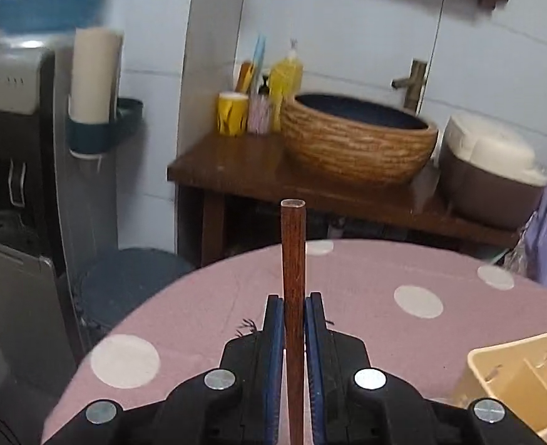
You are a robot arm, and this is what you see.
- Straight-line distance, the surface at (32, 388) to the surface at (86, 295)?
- 517 mm
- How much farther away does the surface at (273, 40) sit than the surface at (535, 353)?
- 841 mm
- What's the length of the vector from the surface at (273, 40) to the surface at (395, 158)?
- 574 mm
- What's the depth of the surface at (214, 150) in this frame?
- 908 mm
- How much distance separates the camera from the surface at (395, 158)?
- 757 mm
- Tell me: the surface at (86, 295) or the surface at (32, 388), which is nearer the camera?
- the surface at (86, 295)
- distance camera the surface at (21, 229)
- 720 mm
